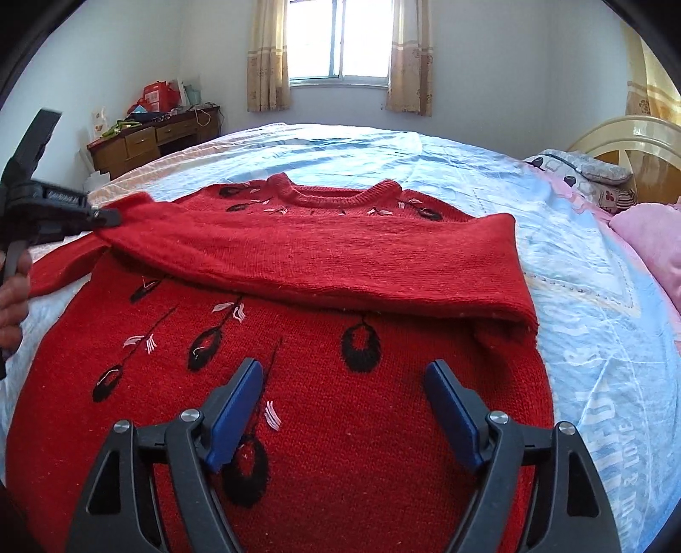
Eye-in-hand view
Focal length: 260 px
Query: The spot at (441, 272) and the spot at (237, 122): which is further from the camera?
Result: spot at (237, 122)
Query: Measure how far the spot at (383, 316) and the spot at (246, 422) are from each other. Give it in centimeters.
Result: 9.0
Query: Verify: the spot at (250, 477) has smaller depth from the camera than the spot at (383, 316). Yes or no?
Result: Yes
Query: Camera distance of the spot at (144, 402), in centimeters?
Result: 9.4
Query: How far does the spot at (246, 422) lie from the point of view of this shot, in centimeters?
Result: 8.8
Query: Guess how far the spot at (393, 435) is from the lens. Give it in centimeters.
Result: 9.5
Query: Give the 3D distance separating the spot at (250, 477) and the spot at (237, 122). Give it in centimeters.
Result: 265.4
